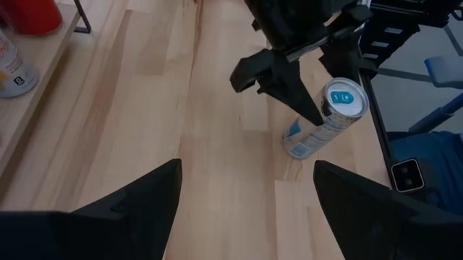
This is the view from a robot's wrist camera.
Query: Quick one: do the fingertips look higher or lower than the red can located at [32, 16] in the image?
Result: lower
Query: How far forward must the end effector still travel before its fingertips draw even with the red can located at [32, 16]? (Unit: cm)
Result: about 24.0 cm
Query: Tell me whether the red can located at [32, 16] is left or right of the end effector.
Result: left
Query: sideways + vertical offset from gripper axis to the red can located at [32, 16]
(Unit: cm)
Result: 27.3 cm left and 9.4 cm up
